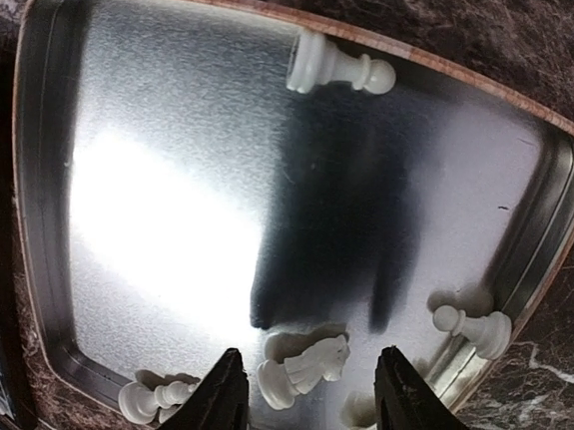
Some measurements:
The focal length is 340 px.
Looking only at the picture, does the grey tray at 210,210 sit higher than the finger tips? yes
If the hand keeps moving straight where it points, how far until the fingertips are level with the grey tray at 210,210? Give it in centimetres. 2.3 centimetres
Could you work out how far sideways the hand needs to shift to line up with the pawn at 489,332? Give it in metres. right: 0.054 metres
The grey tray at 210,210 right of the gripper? no
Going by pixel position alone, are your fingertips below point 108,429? no
